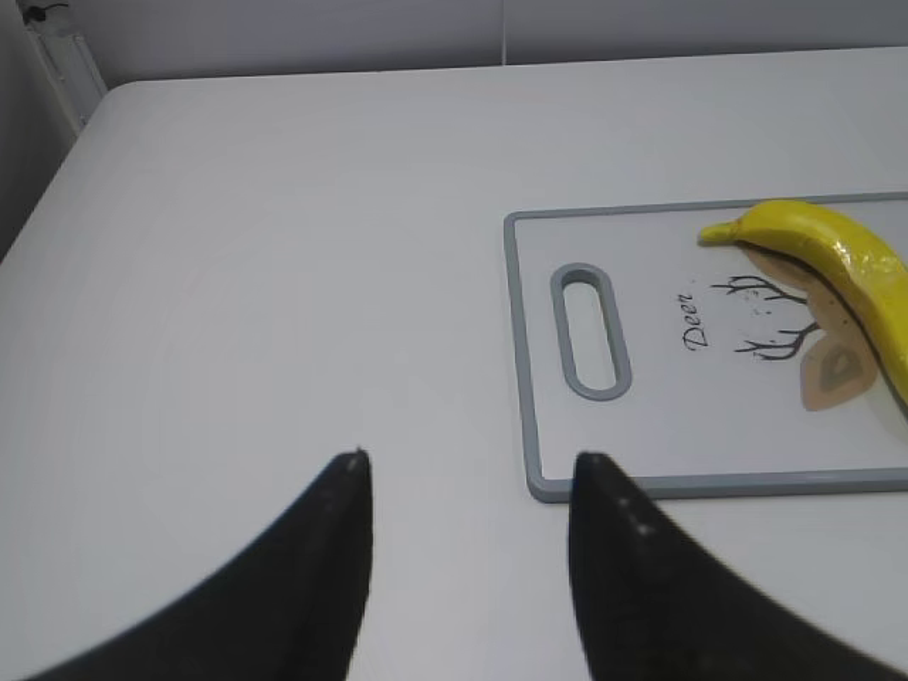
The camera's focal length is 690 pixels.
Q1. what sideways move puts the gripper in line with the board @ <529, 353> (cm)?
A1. right: 4.1 cm

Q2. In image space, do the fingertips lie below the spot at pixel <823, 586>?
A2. no

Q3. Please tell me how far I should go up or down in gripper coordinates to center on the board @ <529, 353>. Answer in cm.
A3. down: 10.0 cm

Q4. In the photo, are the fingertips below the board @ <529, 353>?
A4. yes

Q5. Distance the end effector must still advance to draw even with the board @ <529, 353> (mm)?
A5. 302 mm

